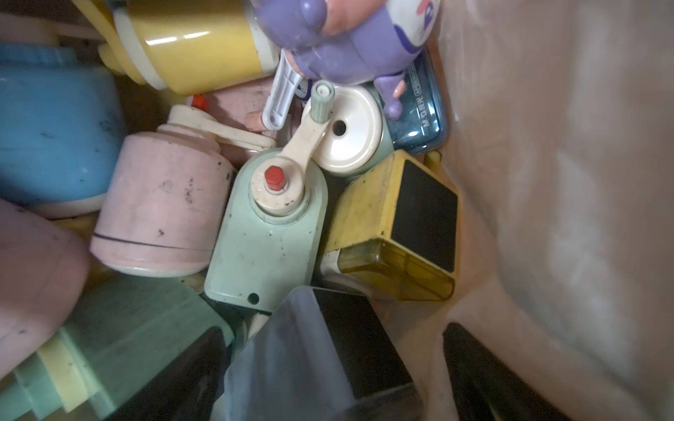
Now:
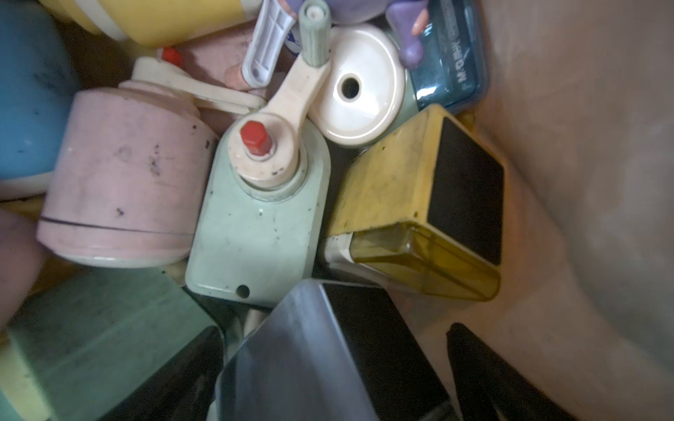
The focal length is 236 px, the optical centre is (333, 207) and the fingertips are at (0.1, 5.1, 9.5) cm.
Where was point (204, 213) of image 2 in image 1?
[223, 232]
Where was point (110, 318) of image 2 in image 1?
[142, 317]
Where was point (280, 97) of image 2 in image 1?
[292, 145]
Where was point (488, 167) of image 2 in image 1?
[444, 196]
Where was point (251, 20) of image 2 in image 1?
[268, 76]
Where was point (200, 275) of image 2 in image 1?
[217, 284]
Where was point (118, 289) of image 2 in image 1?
[146, 294]
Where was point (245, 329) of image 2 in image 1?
[250, 330]
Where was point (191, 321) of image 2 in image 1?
[208, 322]
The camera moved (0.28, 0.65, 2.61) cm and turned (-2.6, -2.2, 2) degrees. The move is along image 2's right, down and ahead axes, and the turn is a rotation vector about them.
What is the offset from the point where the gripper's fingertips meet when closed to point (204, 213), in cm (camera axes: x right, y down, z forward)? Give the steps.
In image 1: (223, 232)
Lens distortion: small
Without the rotation = (223, 232) rotated by (2.6, 2.2, -2) degrees = (235, 224)
Parallax in x = 235 - 204 = 31 px
Pixels from centre = 235 - 333 = -98 px
Depth = (focal length × move right - pixels from centre × move ahead) / parallax = (236 × 0.28 - (-98) × 2.61) / 31 = (66.08 - (-255.78)) / 31 = 321.86 / 31 = 10.4 cm
Right of the camera = (x - centre x) × depth / focal length = (204 - 333) × 10.4 / 236 = -5.7 cm
Down from the camera = (y - centre y) × depth / focal length = (213 - 207) × 10.4 / 236 = 0.3 cm
From the fingertips = (right, down, depth) - fingertips = (-5.7, 0.3, 10.4) - (0.1, 5.1, 9.5) = (-5.8, -4.8, 0.9) cm
Between the fingers? no
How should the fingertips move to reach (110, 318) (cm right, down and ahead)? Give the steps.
In image 1: (142, 317)
Lens distortion: small
Without the rotation = (142, 317) rotated by (2.6, 2.2, -2) degrees = (164, 307)
Parallax in x = 164 - 110 = 54 px
Pixels from centre = 164 - 333 = -169 px
Depth = (focal length × move right - pixels from centre × move ahead) / parallax = (236 × 0.28 - (-169) × 2.61) / 54 = (66.08 - (-441.09)) / 54 = 507.17 / 54 = 9.4 cm
Right of the camera ≈ -8.9 cm
Down from the camera ≈ 4.2 cm
From the fingertips = (right, down, depth) - fingertips = (-8.9, 4.2, 9.4) - (0.1, 5.1, 9.5) = (-9.0, -0.9, -0.1) cm
Between the fingers? no
